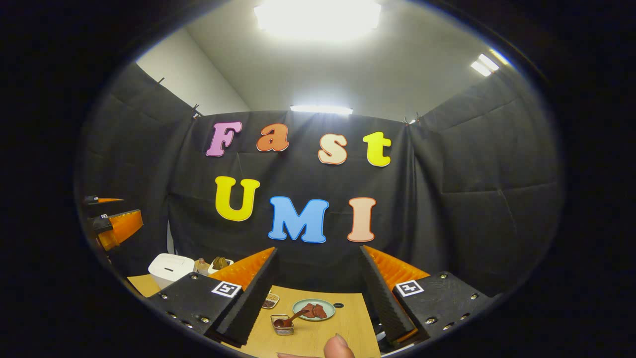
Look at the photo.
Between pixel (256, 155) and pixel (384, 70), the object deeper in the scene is pixel (384, 70).
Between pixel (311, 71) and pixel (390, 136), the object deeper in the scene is pixel (311, 71).
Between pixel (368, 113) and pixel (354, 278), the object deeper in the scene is pixel (368, 113).
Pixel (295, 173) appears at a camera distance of 38 inches.
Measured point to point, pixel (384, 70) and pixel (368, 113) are 51 inches apart.
